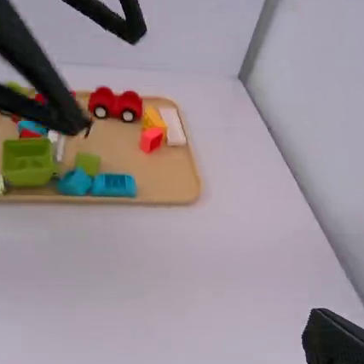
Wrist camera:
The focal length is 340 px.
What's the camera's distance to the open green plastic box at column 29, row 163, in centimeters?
It's roughly 46.9 centimeters from the lens.
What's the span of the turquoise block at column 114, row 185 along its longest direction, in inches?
Around 2.4 inches long.
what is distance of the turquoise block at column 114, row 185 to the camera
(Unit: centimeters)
It's about 46.3 centimeters away.
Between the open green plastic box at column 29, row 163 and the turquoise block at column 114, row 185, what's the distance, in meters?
Roughly 0.125 meters.
